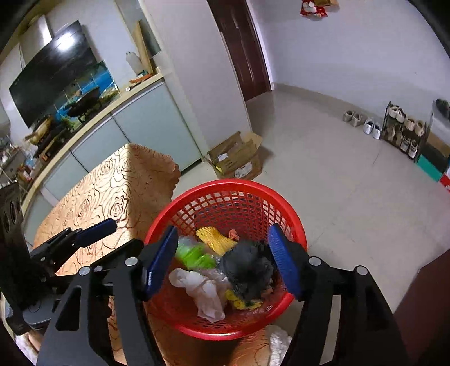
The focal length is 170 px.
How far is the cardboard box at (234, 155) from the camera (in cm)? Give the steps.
Physical size ≈ 30.0 cm
Edges: (208, 155), (258, 156)
Apparent size = sqrt((258 - 208)^2 + (156 - 155)^2) = 50 px
Depth = focal length * physical size / apparent size = 170 * 30.0 / 50 = 102.0 cm
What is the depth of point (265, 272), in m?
0.178
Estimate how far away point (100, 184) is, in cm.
37.0
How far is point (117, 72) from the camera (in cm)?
103.8
